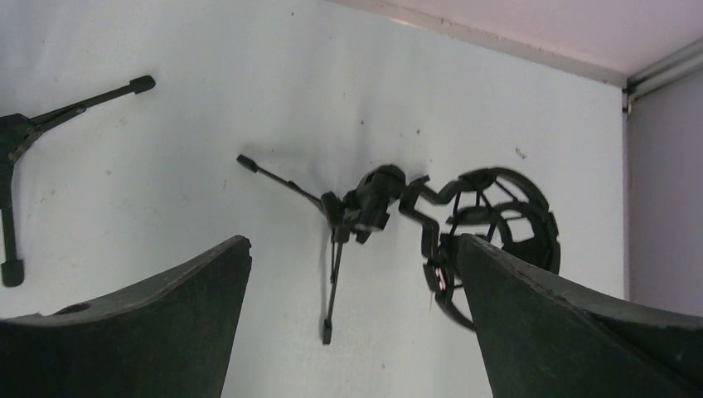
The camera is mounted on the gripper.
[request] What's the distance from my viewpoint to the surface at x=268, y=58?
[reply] Roughly 38.4 centimeters
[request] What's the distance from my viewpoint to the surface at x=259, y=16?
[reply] Roughly 39.0 centimeters
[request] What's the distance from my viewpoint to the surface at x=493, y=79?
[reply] Roughly 44.3 centimeters
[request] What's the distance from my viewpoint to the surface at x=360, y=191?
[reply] Roughly 20.0 centimeters
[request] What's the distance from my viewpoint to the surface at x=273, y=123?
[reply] Roughly 37.2 centimeters
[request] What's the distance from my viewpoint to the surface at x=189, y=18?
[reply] Roughly 37.3 centimeters
